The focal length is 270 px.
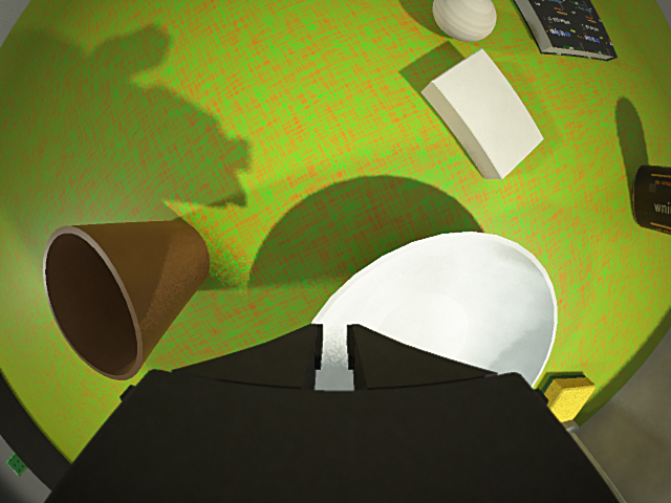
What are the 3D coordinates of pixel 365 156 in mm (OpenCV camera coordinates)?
(18, -59, 157)

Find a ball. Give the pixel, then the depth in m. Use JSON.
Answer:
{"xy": [466, 18], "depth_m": 0.102}

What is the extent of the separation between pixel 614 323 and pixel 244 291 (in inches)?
16.73

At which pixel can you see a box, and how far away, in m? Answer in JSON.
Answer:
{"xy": [484, 114], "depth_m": 0.128}

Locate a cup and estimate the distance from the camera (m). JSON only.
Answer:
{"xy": [143, 276], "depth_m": 0.091}

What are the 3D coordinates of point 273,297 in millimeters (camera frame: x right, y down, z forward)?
(-43, 32, 179)

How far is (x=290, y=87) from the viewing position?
0.15 m

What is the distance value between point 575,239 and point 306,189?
0.23 metres

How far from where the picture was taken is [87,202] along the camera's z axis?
160 millimetres

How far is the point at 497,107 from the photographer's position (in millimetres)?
126

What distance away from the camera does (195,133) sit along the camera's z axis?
15.1 cm

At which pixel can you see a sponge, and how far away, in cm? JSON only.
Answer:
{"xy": [567, 394], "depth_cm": 18.2}

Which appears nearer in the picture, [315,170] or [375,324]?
[315,170]

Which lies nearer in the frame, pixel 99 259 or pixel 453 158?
pixel 99 259

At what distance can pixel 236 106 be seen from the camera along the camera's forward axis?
0.15m

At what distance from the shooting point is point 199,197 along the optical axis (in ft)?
0.53

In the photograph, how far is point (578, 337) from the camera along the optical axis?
0.20 meters

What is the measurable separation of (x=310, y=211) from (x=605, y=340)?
0.39 m

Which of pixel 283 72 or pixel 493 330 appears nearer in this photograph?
pixel 283 72

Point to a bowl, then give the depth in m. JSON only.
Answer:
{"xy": [448, 306], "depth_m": 0.178}

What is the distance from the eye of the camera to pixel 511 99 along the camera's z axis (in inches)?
4.89

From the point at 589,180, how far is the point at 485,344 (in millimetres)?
178
